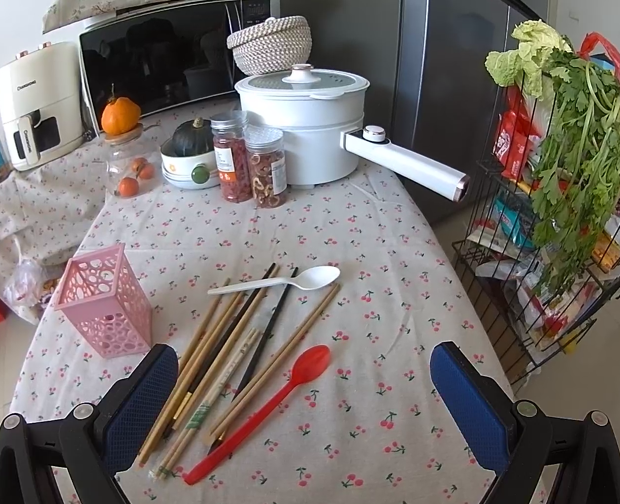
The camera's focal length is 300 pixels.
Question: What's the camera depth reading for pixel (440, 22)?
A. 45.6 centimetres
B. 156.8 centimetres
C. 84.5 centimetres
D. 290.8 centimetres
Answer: A

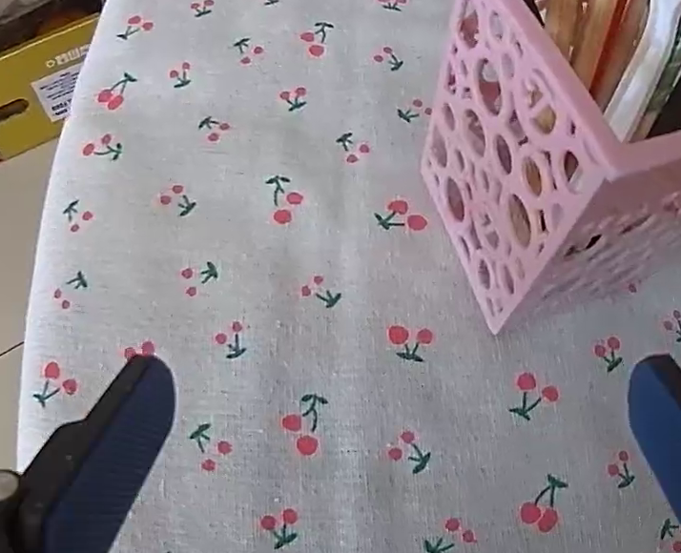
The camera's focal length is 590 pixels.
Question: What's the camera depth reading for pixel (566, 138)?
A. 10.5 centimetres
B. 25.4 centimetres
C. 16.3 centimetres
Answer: A

